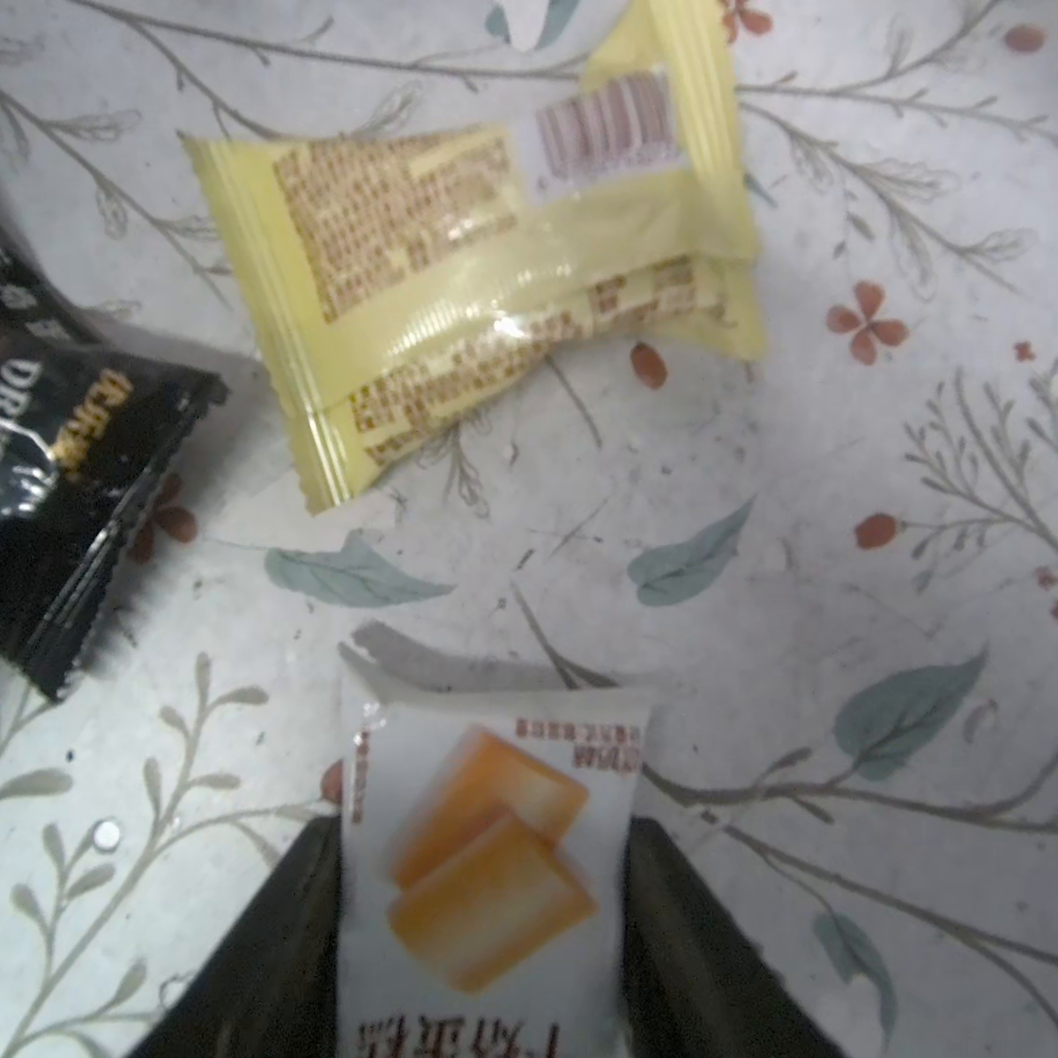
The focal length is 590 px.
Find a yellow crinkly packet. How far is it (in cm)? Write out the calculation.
Position in the image: (421, 255)
Edges: (253, 323), (739, 157)
Span in the image = sqrt((739 - 253)^2 + (323 - 157)^2) = 514 px
Real span: about 7.7 cm
Distance from the camera = focal length * real span / span in the image = 590 * 7.7 / 514 = 8.8 cm
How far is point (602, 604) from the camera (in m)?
0.105
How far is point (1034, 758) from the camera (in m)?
0.106
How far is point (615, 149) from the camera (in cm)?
7.9
